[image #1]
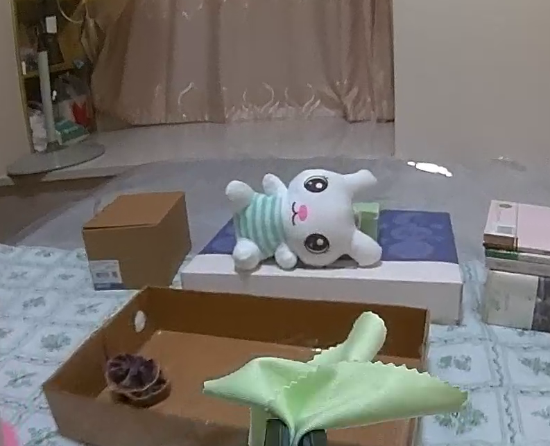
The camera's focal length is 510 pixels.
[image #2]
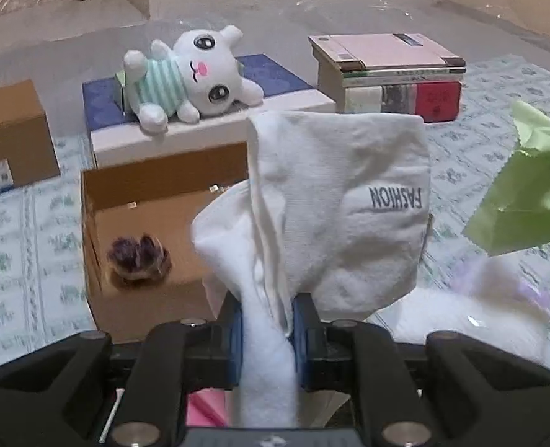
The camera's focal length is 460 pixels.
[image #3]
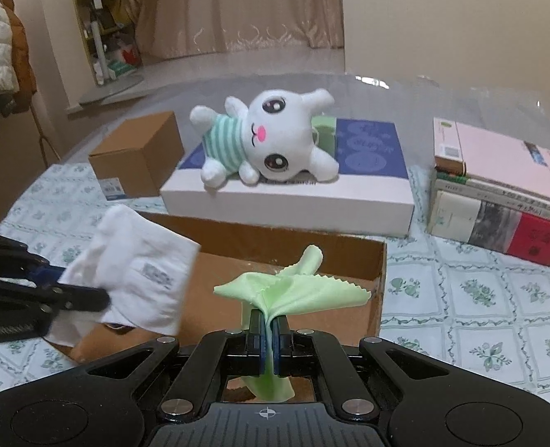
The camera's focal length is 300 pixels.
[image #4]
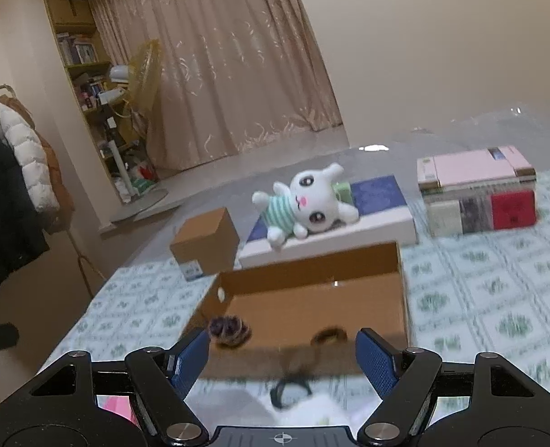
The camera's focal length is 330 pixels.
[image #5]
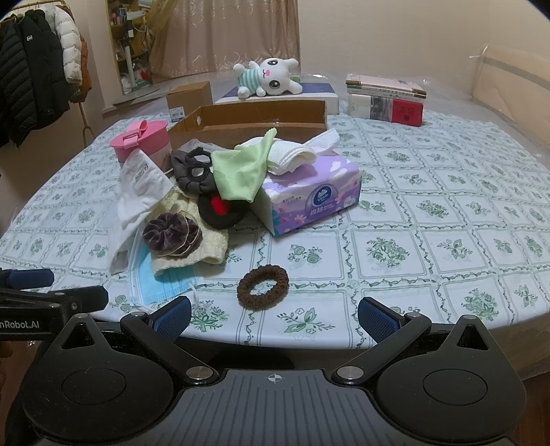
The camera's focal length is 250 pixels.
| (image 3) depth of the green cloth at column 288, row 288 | 142 millimetres |
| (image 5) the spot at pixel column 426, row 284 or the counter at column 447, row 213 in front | The spot at pixel column 426, row 284 |
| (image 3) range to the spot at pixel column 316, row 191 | 388 millimetres |
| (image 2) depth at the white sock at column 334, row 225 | 160 millimetres |
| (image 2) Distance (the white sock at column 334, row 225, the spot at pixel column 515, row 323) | 213 millimetres |
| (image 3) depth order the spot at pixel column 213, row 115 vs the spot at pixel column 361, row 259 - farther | The spot at pixel column 213, row 115 |
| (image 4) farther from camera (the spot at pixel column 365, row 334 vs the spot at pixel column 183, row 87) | The spot at pixel column 183, row 87 |
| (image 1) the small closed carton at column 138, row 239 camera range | 727 millimetres |
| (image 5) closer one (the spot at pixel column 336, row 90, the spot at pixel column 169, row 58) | The spot at pixel column 336, row 90 |
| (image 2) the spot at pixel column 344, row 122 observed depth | 158 millimetres |
